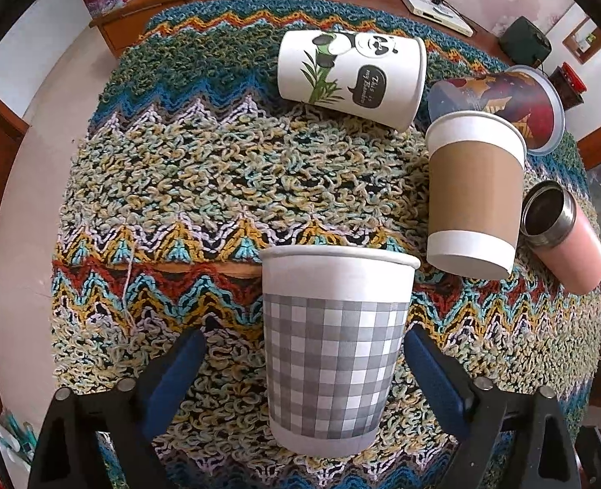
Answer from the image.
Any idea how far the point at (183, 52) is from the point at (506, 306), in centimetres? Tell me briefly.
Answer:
Somewhere around 35.9 cm.
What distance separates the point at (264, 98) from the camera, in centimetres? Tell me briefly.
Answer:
Estimated at 17.0 cm.
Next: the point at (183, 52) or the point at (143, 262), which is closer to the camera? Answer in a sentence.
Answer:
It's the point at (143, 262).
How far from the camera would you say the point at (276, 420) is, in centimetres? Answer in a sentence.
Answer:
I'd estimate 9.1 cm.
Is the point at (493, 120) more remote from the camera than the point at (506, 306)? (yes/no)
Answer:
no
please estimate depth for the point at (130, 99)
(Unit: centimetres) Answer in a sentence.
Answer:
I'd estimate 16.4 cm.
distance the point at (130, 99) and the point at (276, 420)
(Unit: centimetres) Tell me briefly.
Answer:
Estimated: 25.7 cm.
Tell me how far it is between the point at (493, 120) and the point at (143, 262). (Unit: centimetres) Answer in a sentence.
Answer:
My estimate is 22.4 cm.
